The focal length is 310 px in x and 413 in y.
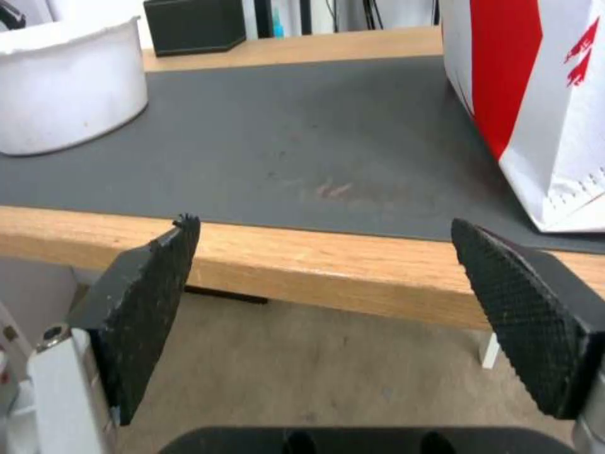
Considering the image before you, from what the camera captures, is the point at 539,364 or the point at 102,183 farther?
the point at 102,183

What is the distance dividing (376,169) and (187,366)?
1184mm

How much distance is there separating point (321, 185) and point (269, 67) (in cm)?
33.8

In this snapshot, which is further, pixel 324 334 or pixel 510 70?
pixel 324 334

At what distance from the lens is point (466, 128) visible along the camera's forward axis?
309mm

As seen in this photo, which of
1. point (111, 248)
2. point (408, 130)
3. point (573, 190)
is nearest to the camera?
point (573, 190)

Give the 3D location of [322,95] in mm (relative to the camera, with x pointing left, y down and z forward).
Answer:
(-26, -135, 424)

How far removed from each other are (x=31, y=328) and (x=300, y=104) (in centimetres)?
139.7

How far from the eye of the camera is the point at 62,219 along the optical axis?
0.28 meters

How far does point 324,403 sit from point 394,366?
285 mm

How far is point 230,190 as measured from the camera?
278 mm

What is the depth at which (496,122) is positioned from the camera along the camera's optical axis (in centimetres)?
21.9

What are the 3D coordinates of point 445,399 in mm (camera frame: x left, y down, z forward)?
(-496, 455, 1066)

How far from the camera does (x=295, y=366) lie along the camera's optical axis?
46.90 inches

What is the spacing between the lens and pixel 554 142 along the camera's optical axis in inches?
6.81

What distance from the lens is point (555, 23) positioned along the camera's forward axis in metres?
0.16

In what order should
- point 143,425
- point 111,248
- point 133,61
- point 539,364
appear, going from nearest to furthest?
1. point 539,364
2. point 111,248
3. point 133,61
4. point 143,425

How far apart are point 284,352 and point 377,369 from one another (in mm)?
363

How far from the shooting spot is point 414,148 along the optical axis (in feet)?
0.97

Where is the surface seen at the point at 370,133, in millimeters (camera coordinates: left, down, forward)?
(-71, -73, 325)

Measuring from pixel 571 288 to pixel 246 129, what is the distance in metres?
0.33

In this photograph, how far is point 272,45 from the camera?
2.220 ft

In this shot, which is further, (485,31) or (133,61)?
(133,61)
